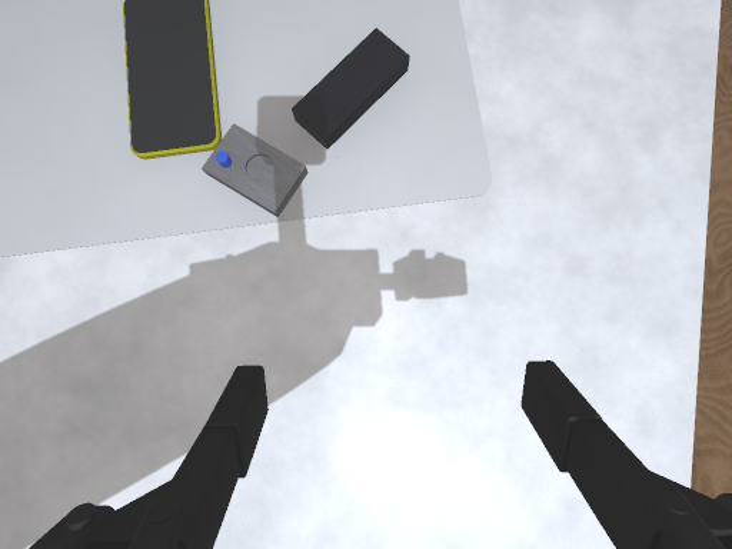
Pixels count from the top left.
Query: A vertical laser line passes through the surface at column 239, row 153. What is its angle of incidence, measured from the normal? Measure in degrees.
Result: Approx. 1°.
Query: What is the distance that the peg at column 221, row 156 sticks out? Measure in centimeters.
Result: Approx. 0.9 cm.
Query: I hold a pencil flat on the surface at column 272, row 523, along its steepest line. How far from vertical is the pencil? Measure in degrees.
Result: Approx. 90°.
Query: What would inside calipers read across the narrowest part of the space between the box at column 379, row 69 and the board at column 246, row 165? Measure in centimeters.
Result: Approx. 2.4 cm.
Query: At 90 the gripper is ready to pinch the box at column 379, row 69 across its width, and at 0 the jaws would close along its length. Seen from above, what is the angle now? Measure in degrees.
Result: Approx. 46°.
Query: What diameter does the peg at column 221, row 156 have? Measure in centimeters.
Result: Approx. 0.9 cm.
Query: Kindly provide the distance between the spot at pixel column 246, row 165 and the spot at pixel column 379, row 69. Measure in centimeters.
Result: Approx. 12.5 cm.
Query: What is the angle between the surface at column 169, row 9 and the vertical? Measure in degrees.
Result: Approx. 90°.
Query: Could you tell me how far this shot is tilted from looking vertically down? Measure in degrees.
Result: Approx. 9°.
